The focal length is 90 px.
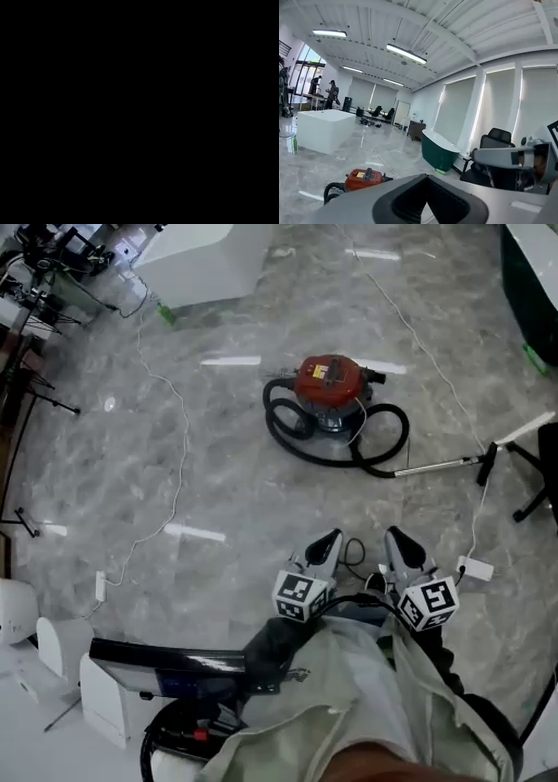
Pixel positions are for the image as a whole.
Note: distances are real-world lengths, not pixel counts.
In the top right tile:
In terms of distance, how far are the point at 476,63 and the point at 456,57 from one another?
2.175 ft

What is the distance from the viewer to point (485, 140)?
1205 mm

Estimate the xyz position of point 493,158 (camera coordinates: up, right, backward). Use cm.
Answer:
(-6.5, 11.2, -10.4)

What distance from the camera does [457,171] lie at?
1.795 metres

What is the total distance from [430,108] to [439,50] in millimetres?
2287

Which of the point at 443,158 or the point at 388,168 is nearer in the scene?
the point at 388,168

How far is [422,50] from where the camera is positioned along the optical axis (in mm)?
2759

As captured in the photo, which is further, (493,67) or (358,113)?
(358,113)

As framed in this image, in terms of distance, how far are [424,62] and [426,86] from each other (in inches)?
98.08

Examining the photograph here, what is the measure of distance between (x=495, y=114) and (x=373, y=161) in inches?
101.80

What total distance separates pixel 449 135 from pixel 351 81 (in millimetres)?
6170

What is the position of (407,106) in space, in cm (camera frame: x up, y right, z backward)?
(37.6, -73.6, -621.3)

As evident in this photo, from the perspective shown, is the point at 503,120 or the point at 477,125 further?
the point at 477,125

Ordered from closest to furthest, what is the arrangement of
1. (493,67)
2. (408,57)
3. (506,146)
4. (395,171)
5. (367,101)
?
(506,146) < (395,171) < (493,67) < (408,57) < (367,101)

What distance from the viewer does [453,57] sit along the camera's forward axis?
2.620 metres

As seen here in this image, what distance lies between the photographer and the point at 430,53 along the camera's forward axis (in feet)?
9.103

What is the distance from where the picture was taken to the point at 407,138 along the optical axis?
390.5cm

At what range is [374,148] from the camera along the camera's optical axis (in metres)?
1.997

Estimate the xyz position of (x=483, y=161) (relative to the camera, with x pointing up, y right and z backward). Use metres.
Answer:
(-0.074, 0.103, -0.117)

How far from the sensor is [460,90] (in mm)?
2922

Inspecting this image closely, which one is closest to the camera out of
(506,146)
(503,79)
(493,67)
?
(506,146)

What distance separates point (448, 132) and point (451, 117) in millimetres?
519

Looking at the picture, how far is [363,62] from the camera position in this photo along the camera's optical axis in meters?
4.406
